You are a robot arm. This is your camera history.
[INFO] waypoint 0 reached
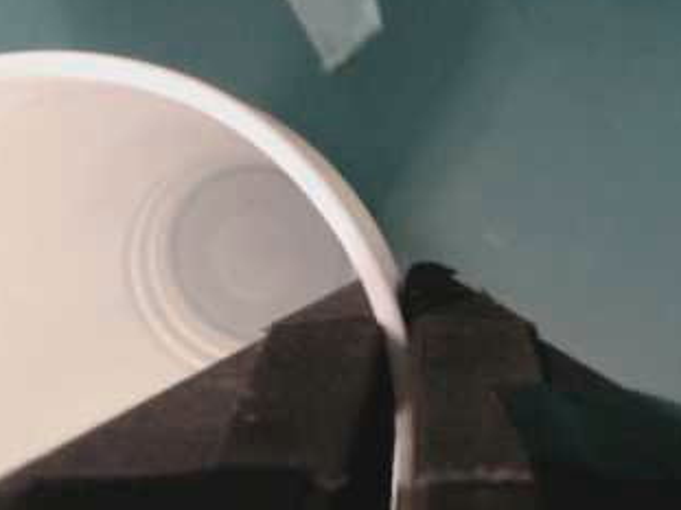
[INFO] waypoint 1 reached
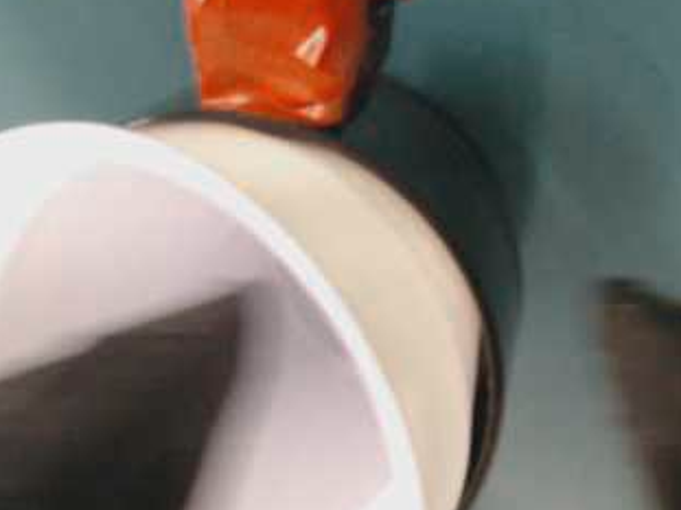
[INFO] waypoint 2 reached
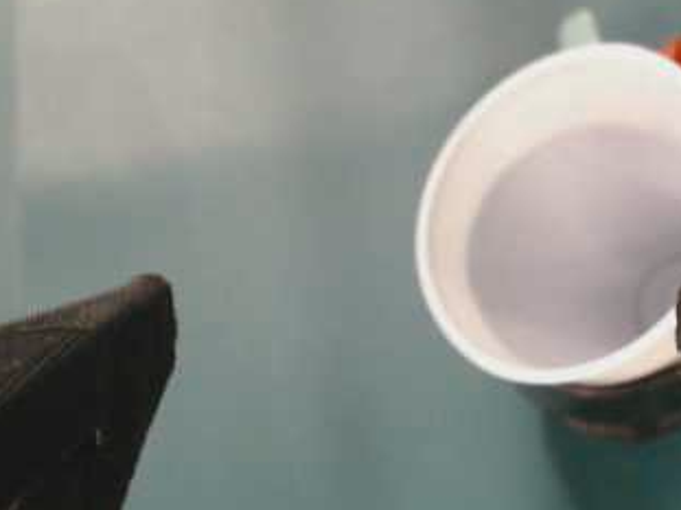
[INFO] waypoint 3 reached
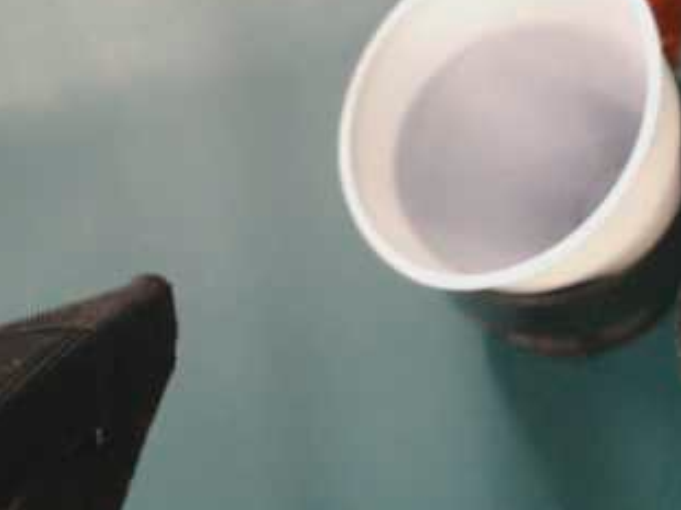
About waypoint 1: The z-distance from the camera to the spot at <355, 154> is 16.7 cm.
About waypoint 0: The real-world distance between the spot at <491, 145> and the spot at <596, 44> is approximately 2.2 cm.
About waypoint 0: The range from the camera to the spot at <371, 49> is 20.9 cm.
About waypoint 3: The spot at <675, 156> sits 30.1 cm from the camera.
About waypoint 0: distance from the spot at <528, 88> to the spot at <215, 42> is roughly 4.8 cm
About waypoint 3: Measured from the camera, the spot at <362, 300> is 38.7 cm away.
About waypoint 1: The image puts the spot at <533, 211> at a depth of 23.6 cm.
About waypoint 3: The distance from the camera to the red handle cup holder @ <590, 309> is 32.3 cm.
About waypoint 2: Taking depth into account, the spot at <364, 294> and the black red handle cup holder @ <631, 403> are 10.4 cm apart.
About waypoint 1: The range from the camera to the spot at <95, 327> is 20.2 cm.
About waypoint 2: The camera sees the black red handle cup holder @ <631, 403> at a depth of 33.4 cm.
